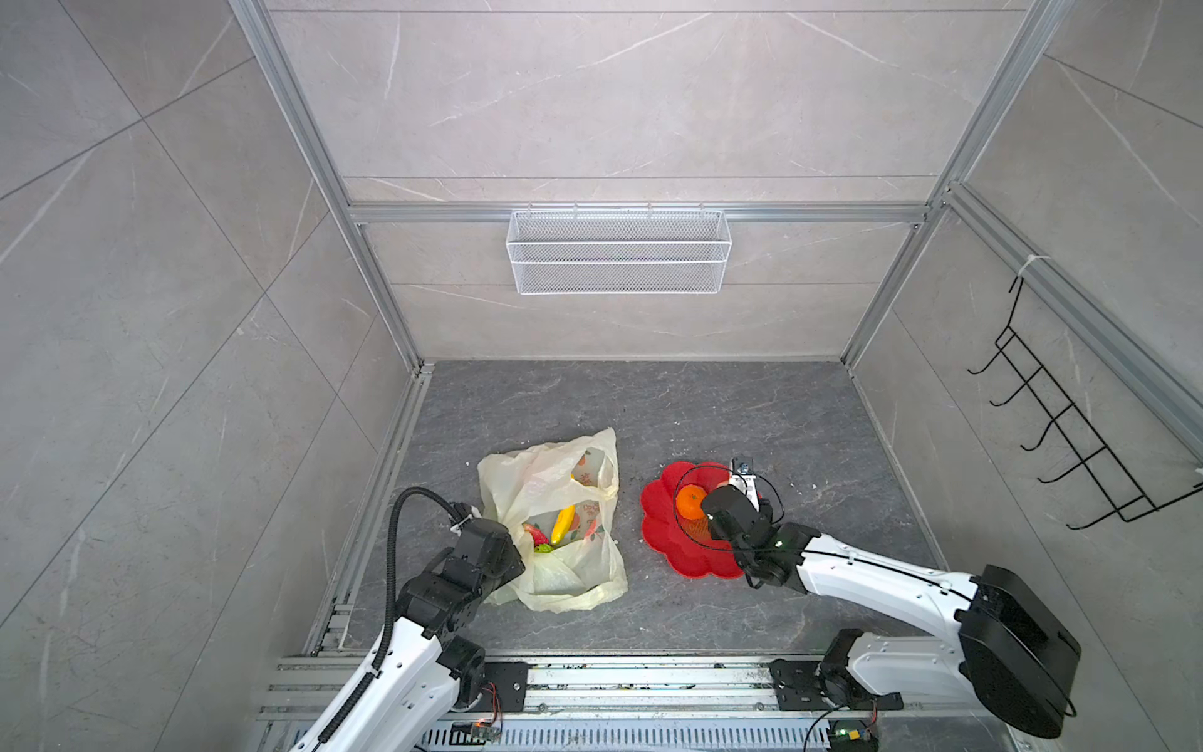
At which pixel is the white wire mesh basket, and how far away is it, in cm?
(546, 258), 95.2 cm
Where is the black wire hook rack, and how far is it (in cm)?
(1132, 504), 58.9 cm
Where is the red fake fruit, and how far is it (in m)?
(539, 538), 0.892 m
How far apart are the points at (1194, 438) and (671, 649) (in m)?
0.733
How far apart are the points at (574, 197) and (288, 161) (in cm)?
50.7
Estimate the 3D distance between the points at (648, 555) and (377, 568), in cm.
52.7
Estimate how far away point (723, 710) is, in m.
0.741
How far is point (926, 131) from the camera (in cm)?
83.3
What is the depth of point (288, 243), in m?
0.797
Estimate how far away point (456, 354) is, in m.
1.246
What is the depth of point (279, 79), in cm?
74.2
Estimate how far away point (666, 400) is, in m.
1.147
